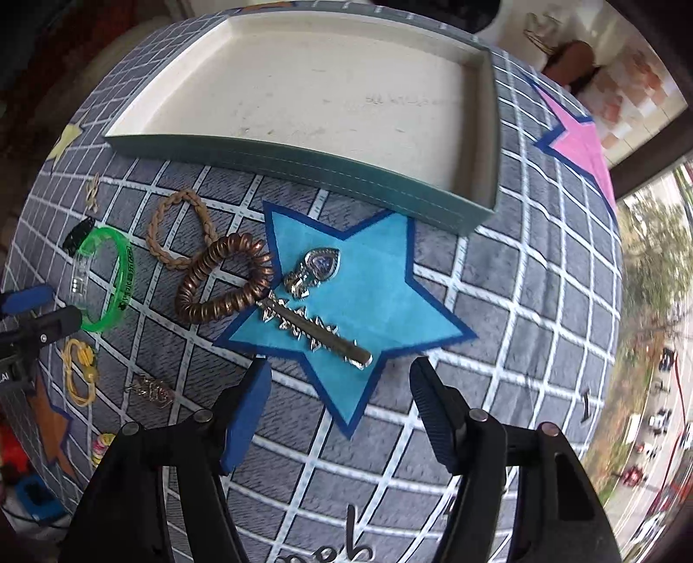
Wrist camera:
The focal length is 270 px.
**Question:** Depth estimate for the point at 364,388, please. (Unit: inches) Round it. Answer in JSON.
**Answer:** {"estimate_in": 5}

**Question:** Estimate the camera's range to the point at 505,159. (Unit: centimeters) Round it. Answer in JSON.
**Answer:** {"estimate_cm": 15}

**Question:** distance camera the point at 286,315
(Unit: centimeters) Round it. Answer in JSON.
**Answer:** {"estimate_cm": 14}

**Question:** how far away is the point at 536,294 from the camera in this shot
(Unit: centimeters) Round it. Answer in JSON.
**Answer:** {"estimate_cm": 14}

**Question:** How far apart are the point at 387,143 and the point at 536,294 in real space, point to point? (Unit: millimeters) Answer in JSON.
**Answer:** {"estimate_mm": 138}

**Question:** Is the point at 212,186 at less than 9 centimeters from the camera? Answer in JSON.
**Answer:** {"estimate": false}

